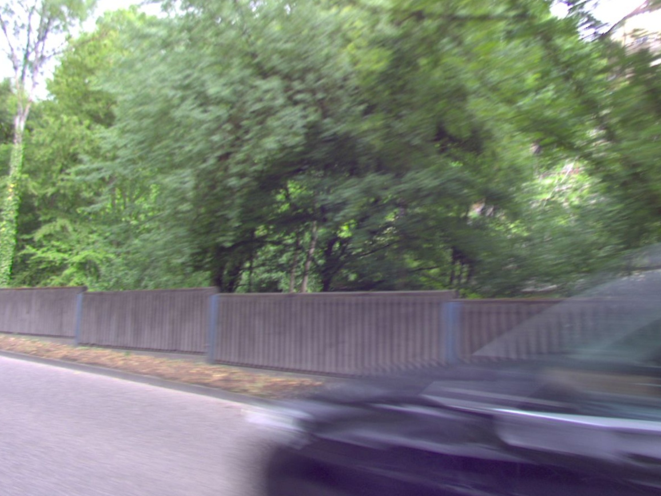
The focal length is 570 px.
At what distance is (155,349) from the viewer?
919 centimetres

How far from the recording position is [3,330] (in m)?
12.8

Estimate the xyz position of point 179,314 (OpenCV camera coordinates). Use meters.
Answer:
(-2.31, 1.00, 8.93)

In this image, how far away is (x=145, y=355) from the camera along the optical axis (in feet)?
31.2

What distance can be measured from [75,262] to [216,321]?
16.8 meters

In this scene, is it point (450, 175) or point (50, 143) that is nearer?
point (450, 175)

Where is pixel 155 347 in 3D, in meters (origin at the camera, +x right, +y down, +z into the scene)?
(-2.75, 1.54, 9.18)

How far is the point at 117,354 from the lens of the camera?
9892 millimetres

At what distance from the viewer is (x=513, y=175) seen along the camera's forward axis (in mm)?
10957

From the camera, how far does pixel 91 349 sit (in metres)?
10.6

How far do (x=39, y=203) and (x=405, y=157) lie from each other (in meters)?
21.8

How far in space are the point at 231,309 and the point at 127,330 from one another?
2.73m

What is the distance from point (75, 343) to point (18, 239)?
637 inches

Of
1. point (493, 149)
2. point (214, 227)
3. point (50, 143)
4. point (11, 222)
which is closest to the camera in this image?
point (214, 227)

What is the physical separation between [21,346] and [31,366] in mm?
1614

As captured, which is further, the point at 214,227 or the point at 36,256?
the point at 36,256

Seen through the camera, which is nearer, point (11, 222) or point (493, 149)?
point (493, 149)

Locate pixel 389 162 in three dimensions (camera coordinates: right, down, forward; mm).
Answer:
(1086, -1509, 10347)

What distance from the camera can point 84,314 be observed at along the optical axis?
1083cm

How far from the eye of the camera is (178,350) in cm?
887

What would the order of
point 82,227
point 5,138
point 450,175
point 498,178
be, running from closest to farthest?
point 450,175 < point 498,178 < point 82,227 < point 5,138

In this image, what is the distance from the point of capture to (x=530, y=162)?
11.6m

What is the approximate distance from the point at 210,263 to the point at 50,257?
490 inches
